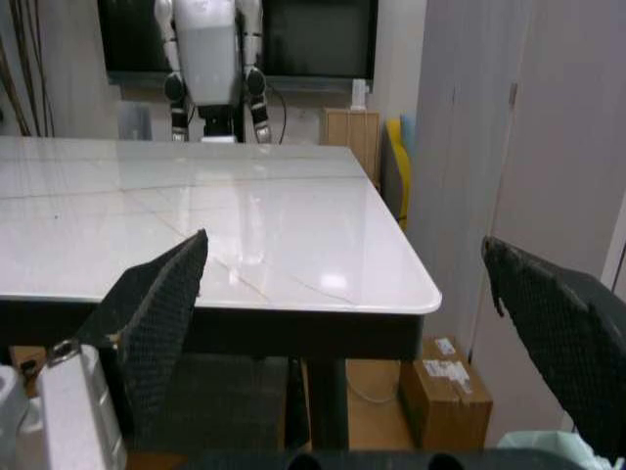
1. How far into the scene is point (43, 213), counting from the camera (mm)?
around 393 millimetres
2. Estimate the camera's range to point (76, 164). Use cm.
around 64.8 centimetres
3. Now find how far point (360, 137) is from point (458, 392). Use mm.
around 1533 millimetres
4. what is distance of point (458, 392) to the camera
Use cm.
around 101.6 centimetres
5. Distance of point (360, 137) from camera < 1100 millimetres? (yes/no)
no
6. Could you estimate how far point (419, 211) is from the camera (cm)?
around 162.9 centimetres
